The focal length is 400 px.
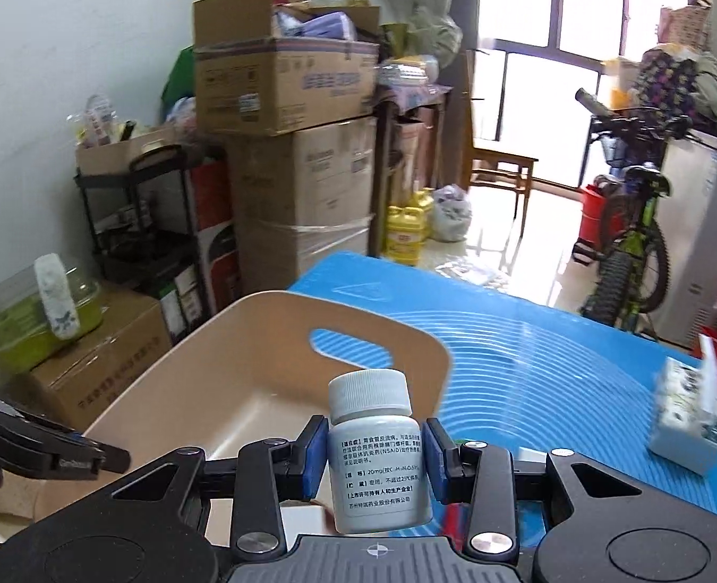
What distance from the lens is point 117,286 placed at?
3.436 feet

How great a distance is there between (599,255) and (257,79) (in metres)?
0.988

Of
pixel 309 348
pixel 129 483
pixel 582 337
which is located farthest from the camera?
pixel 582 337

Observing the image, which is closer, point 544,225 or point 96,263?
point 96,263

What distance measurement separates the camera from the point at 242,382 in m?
0.379

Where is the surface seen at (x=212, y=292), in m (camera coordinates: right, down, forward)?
(-0.470, -0.006, 1.220)

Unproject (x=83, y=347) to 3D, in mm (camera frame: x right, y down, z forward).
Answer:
(-679, 115, 802)

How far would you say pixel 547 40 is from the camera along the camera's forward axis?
90.79 inches

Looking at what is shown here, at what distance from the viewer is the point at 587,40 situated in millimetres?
2164

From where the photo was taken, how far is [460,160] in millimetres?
2098

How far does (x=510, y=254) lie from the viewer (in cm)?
183.8

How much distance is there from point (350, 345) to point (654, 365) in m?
0.444

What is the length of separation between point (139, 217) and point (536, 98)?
2.865 meters

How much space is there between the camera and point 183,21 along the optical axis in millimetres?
1117

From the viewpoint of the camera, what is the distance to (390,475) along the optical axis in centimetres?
11.0

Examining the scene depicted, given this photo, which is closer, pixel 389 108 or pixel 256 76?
pixel 256 76

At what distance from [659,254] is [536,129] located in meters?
1.981

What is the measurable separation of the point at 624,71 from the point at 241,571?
277.2 centimetres

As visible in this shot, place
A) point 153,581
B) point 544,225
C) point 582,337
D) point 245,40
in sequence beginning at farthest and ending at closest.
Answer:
point 544,225 → point 245,40 → point 582,337 → point 153,581

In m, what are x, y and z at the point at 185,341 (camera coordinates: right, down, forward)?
(-0.142, 0.038, 0.302)

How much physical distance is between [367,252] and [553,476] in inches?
56.18

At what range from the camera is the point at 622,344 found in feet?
1.631

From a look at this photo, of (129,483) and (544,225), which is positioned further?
(544,225)
